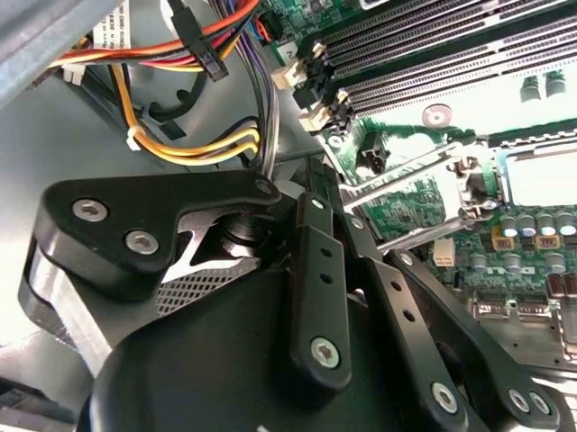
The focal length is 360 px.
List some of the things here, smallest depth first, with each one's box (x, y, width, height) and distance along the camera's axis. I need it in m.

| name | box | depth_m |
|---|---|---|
| metal lever | [387, 250, 173, 181] | 0.082 |
| black cable connector | [169, 0, 59, 81] | 0.095 |
| white plastic connector | [271, 59, 36, 30] | 0.122 |
| green motherboard | [265, 0, 312, 299] | 0.132 |
| white plastic connector | [298, 104, 33, 28] | 0.134 |
| cylindrical capacitor | [555, 212, 22, 24] | 0.158 |
| cylindrical capacitor | [536, 213, 20, 23] | 0.162 |
| cylindrical capacitor | [517, 214, 19, 24] | 0.166 |
| white plastic connector | [61, 64, 25, 22] | 0.170 |
| cylindrical capacitor | [500, 215, 17, 23] | 0.171 |
| cylindrical capacitor | [545, 252, 21, 22] | 0.182 |
| cylindrical capacitor | [563, 273, 14, 25] | 0.193 |
| cylindrical capacitor | [504, 254, 17, 20] | 0.195 |
| cylindrical capacitor | [546, 274, 18, 24] | 0.196 |
| white plastic connector | [433, 238, 22, 29] | 0.197 |
| cylindrical capacitor | [471, 254, 17, 20] | 0.204 |

